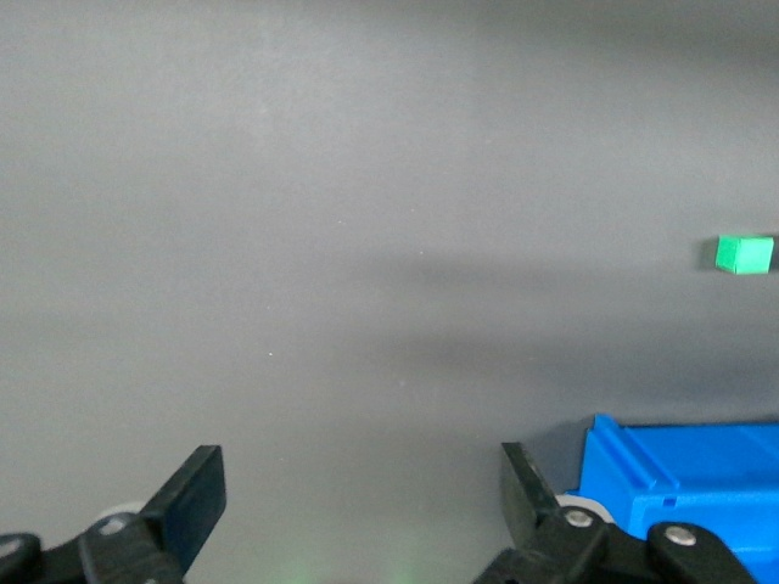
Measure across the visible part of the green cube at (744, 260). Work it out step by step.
Physical span ≈ 4.0 cm
Edge pixels: (744, 236), (744, 273)
Span in the image = 273 − 236 = 37 px
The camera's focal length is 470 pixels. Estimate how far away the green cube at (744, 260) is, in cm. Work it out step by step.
Depth = focal length × physical span / span in the image = 470 × 4.0 / 37 = 50.8 cm
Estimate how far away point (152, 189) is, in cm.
49.4
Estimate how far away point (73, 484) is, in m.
0.599
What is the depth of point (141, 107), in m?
0.470
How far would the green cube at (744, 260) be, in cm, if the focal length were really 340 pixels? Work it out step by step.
Depth = focal length × physical span / span in the image = 340 × 4.0 / 37 = 36.8 cm
